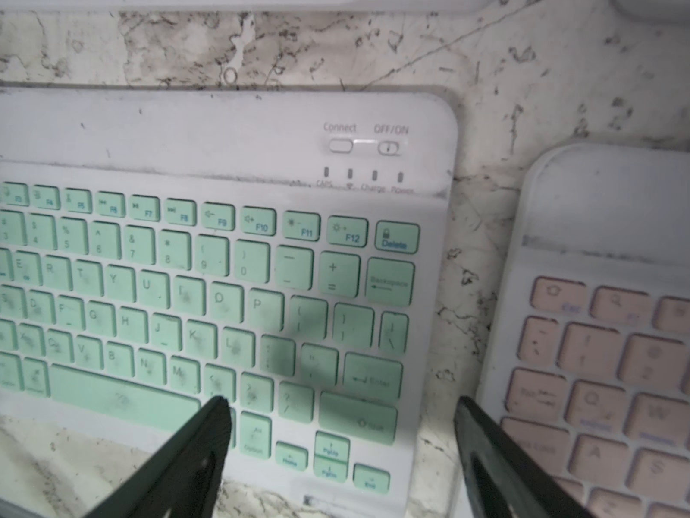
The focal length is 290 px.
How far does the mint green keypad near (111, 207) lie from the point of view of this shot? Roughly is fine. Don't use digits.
twelve centimetres
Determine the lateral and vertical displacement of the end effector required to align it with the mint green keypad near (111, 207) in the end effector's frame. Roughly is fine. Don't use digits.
ten centimetres left, five centimetres up
